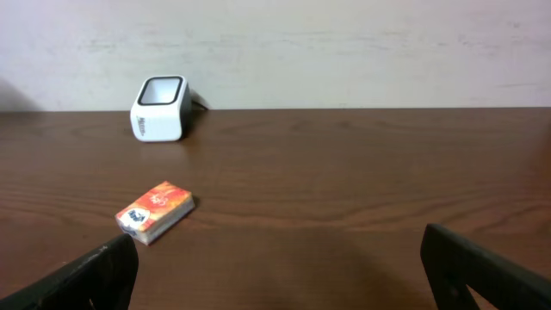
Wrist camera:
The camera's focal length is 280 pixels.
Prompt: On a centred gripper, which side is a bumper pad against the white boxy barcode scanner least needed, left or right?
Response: right

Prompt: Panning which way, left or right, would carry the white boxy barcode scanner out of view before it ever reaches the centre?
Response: right

